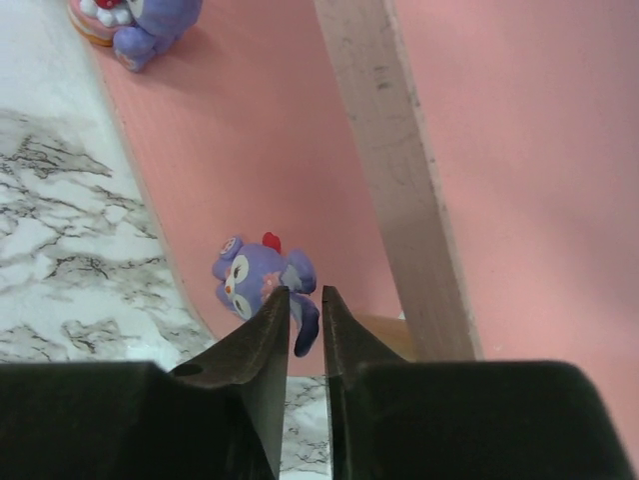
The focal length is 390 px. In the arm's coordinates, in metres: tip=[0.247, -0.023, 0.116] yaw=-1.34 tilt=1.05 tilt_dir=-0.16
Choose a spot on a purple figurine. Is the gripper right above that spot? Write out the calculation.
Purple figurine: pixel (261, 274)
Spot straight below the gripper: (306, 293)
Gap right in the image ≈ -0.010 m
Gap up in the image ≈ 0.007 m
Image right, in the arm's axes = (cos(yaw), sin(yaw)) = (cos(-1.34), sin(-1.34)) = (0.229, -0.973)
Image up, in the arm's axes = (-sin(yaw), cos(yaw)) = (0.973, 0.229)
Move = gap right × image right + gap up × image up = -0.010 × (0.229, -0.973) + 0.007 × (0.973, 0.229) = (0.005, 0.011) m
Goal = tip + move = (0.247, -0.023) + (0.005, 0.011) = (0.252, -0.012) m
Distance to move = √(0.005² + 0.011²) = 0.012 m
Lined up (within 0.02 m)? 0.012 < 0.02, so yes
